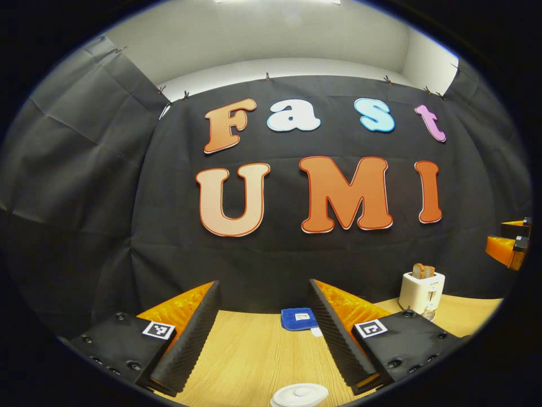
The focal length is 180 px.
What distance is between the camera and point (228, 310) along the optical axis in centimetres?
64.0

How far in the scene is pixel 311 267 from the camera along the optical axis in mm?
617

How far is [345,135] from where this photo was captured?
688 mm

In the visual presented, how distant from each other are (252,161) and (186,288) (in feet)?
2.242

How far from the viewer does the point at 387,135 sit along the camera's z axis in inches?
25.17

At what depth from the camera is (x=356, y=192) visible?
62.0 centimetres

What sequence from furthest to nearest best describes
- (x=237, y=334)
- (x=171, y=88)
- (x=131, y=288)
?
(x=171, y=88)
(x=131, y=288)
(x=237, y=334)

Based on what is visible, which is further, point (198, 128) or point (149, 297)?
point (198, 128)

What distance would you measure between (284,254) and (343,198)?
12.52 inches

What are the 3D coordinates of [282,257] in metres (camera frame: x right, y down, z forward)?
(0.044, 0.225, 0.638)

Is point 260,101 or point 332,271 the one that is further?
point 260,101

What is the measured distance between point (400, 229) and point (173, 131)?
1.177 m

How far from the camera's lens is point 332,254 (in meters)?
0.610

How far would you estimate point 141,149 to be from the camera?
0.714 m

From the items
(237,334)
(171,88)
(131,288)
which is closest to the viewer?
(237,334)

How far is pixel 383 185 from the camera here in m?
0.597

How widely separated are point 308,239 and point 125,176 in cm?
84.0

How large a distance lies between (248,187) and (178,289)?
60.1 cm

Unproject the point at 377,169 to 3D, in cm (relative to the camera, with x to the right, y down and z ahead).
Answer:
(42.2, -15.1, 61.4)

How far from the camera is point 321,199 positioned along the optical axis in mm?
645

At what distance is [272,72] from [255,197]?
3.907ft

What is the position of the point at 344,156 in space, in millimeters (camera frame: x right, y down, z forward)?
(296, -215, 664)

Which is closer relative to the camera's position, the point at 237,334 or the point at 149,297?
the point at 237,334
